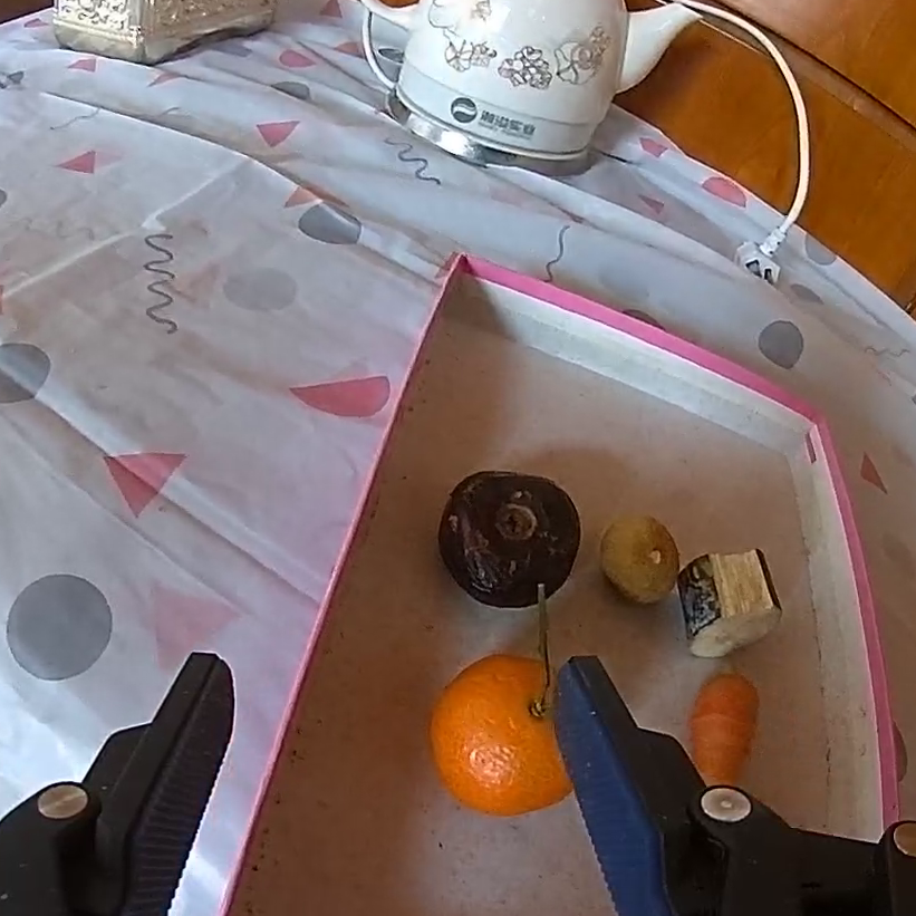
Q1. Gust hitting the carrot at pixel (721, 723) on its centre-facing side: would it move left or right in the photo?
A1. right

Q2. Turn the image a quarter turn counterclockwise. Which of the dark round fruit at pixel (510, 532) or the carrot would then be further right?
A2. the carrot

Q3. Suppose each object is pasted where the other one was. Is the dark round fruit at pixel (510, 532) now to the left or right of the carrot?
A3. right

